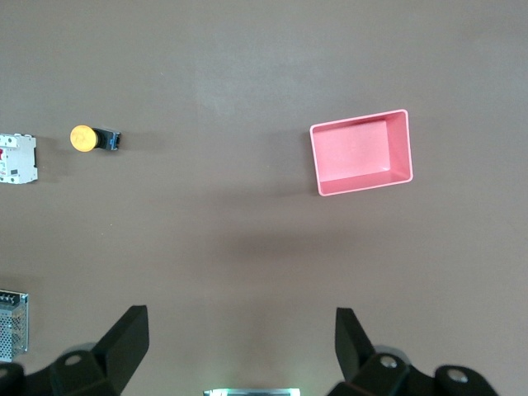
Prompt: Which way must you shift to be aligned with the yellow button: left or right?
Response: left

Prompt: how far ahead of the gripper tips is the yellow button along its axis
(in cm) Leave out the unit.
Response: 32.4

